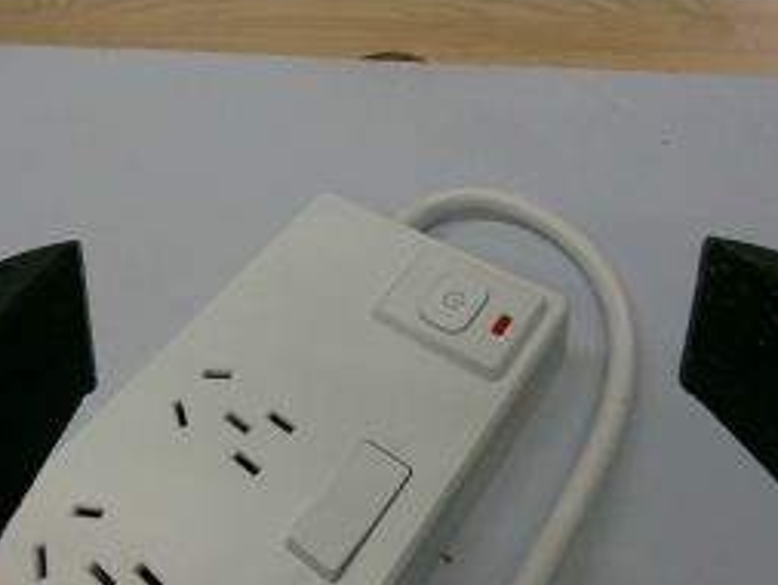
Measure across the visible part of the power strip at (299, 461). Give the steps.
Physical size ≈ 8.7 cm
Edge pixels: (148, 367), (439, 550)
Size in the image = sqrt((439 - 148)^2 + (550 - 367)^2) = 344 px
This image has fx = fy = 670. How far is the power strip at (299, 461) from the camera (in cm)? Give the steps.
Distance from the camera = focal length * physical size / size in the image = 670 * 8.7 / 344 = 16.9 cm
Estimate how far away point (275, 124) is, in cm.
28.4
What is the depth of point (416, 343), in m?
0.172
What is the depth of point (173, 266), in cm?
23.8
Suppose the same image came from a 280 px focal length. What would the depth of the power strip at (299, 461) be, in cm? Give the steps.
Distance from the camera = focal length * physical size / size in the image = 280 * 8.7 / 344 = 7.1 cm
